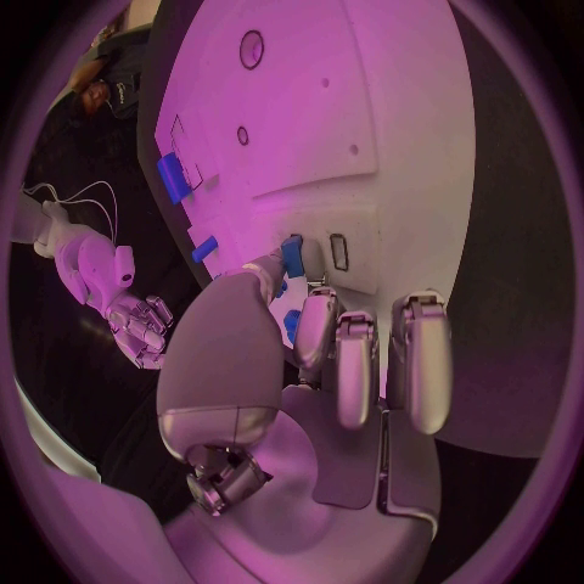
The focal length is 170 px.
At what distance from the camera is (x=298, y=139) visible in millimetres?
82

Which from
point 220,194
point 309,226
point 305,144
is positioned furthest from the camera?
point 220,194

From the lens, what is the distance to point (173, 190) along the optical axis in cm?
17.6

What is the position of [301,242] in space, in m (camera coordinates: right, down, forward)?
(0.005, -0.032, 0.124)

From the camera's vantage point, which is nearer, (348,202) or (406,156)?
(406,156)

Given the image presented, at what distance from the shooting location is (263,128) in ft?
0.292

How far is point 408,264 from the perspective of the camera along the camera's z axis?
9.2 centimetres

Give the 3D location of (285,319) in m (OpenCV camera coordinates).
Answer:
(-0.012, 0.027, 0.216)

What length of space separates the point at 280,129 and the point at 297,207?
4.7 cm

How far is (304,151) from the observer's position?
8.5cm

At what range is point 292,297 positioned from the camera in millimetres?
199

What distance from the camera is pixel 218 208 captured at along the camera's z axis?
0.612 feet

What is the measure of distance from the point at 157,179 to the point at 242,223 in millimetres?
348

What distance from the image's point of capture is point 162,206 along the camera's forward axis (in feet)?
1.166

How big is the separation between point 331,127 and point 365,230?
5.2cm

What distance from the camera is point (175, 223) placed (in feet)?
1.130

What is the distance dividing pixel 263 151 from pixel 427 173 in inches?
4.09

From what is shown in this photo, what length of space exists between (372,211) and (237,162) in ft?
0.368

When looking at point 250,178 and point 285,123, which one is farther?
point 250,178

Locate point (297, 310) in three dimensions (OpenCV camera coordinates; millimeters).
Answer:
(4, 17, 209)

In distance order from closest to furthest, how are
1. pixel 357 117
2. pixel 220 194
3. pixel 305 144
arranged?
1. pixel 357 117
2. pixel 305 144
3. pixel 220 194

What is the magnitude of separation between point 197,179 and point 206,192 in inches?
1.70

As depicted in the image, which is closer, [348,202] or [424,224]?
[424,224]
